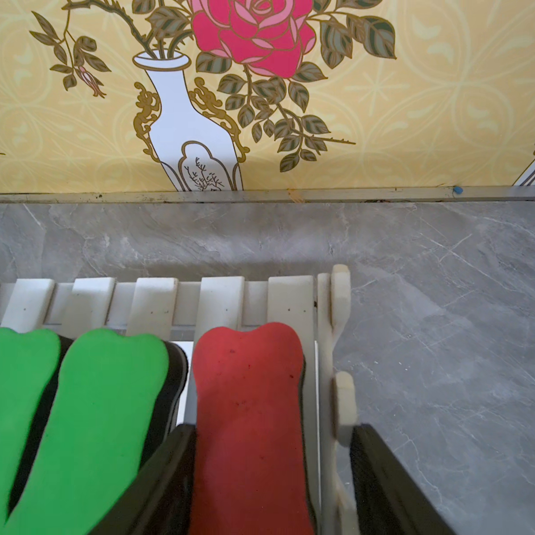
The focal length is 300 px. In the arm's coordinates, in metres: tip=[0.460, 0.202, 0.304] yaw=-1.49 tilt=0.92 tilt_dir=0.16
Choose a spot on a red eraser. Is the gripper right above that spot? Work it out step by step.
Red eraser: pixel (247, 417)
Going straight down, the gripper lands at: (269, 441)
Error right in the image ≈ -0.006 m
Error up in the image ≈ 0.005 m
Image right, in the arm's axes = (cos(yaw), sin(yaw)) = (cos(-1.49), sin(-1.49)) = (0.081, -0.997)
Image up, in the arm's axes = (-sin(yaw), cos(yaw)) = (0.997, 0.081)
Move = error right × image right + error up × image up = -0.006 × (0.081, -0.997) + 0.005 × (0.997, 0.081) = (0.004, 0.006) m
Target = tip + move = (0.460, 0.202) + (0.004, 0.006) = (0.464, 0.208) m
Length of the move = √(0.004² + 0.006²) = 0.007 m
Lined up (within 0.02 m)? 0.007 < 0.02, so yes
